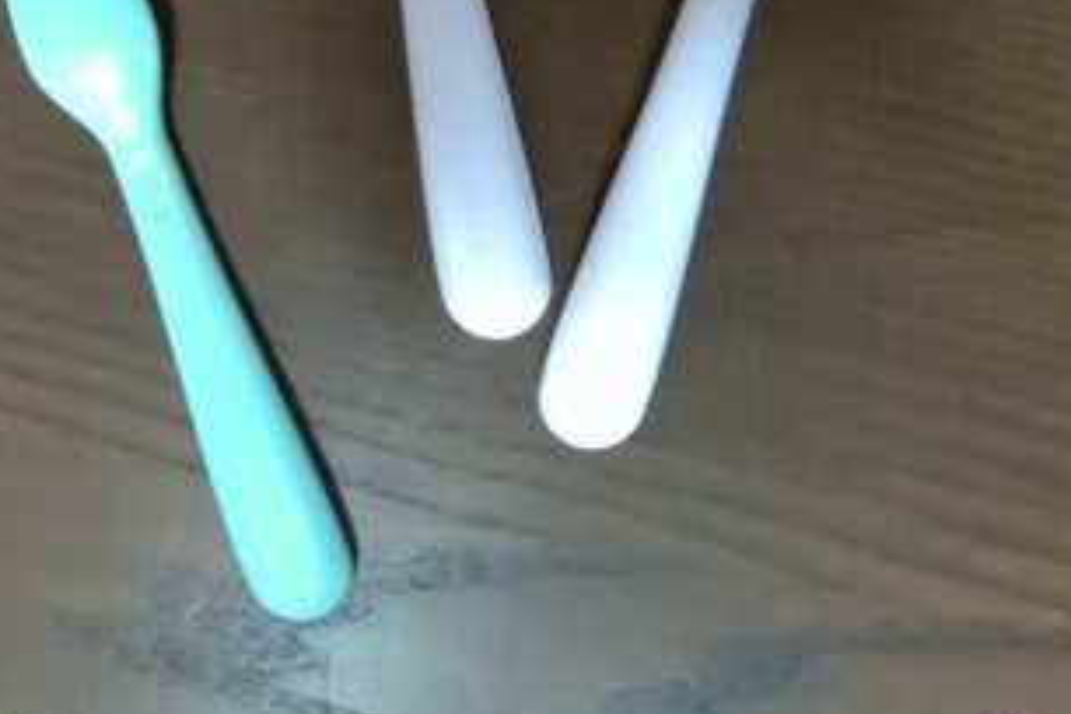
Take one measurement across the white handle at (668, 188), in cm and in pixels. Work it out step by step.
Actual span ≈ 1.7 cm
Edges: (619, 173), (702, 199)
Apparent span = √((702 − 619)² + (199 − 173)²) = 87 px
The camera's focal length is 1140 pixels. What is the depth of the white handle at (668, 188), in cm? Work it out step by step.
Depth = focal length × actual span / apparent span = 1140 × 1.7 / 87 = 22.3 cm
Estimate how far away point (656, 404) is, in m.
0.235
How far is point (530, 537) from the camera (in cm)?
23.9
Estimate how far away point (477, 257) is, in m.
0.221
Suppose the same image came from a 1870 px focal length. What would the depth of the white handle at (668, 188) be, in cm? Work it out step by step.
Depth = focal length × actual span / apparent span = 1870 × 1.7 / 87 = 36.5 cm
